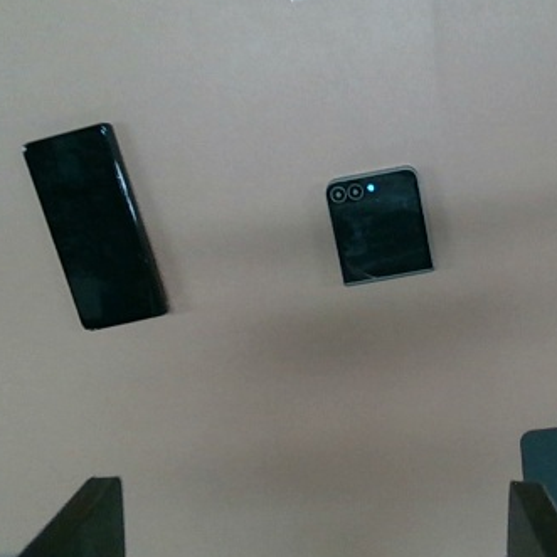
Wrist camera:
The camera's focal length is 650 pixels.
What's the forward offset of the small squarish black phone near (377, 228) from the fingertips along the tool axis? Tell me briefly.
The small squarish black phone near (377, 228): 34.5 cm.
how much to nudge the hand left or right for the long slim black phone near (95, 224)
Tell me briefly.
Probably 19.7 cm left.
gripper pushed 18 cm where it points... still short of the long slim black phone near (95, 224)?
Yes.
how much to nudge the hand left or right for the small squarish black phone near (377, 228)
Tell me briefly.
2.4 cm right or so.
Give the up/down error between the gripper's forward axis and the long slim black phone near (95, 224), measured in the wrist camera view. Tell me briefly.
Shift 5.1 cm up to line up.
Point the gripper at the small squarish black phone near (377, 228): going by the camera picture, up or down? Tell me briefly.
It's up.
